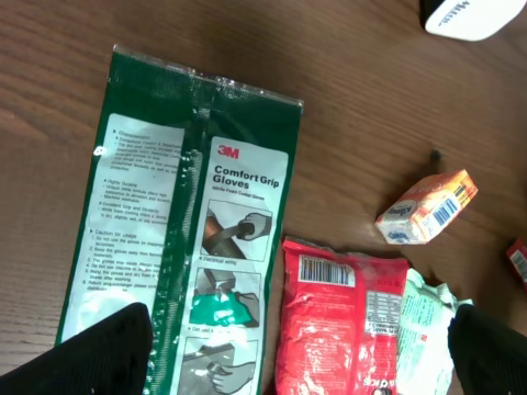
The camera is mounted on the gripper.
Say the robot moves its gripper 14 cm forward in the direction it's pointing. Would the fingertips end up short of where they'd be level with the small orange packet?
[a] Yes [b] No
[a] Yes

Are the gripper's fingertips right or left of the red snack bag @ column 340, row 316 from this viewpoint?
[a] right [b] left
[b] left

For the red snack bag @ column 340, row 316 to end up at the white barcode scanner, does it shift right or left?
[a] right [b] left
[a] right

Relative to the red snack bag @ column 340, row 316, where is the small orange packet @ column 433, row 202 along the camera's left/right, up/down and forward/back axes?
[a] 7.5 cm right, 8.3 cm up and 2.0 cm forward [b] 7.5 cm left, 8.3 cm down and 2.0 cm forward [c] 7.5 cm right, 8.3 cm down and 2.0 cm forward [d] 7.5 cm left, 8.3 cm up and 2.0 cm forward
[a] 7.5 cm right, 8.3 cm up and 2.0 cm forward

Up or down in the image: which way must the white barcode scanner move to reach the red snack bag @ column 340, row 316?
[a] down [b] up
[a] down

